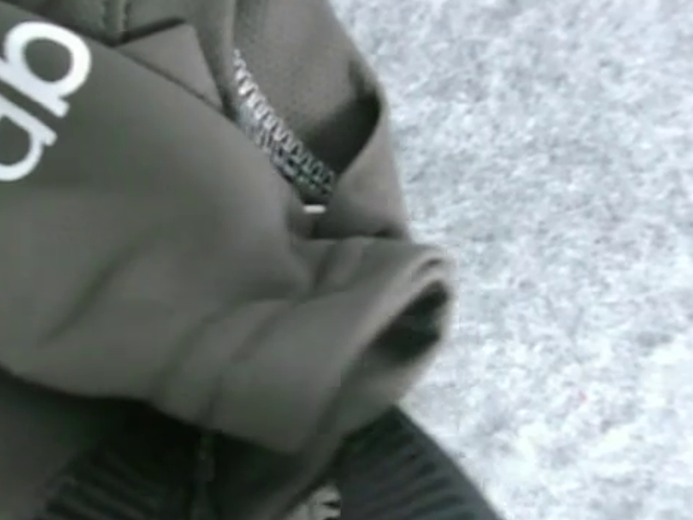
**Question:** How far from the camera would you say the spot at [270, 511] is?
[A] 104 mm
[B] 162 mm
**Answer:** [A]

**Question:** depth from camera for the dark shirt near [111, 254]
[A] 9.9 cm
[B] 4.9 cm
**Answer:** [A]

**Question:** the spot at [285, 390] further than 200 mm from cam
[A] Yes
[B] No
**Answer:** [B]

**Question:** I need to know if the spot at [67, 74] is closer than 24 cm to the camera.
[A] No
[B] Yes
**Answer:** [B]

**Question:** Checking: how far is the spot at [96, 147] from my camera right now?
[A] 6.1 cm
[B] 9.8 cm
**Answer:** [B]

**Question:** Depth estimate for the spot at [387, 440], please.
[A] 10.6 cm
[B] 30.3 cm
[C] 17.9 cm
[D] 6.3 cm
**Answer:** [A]

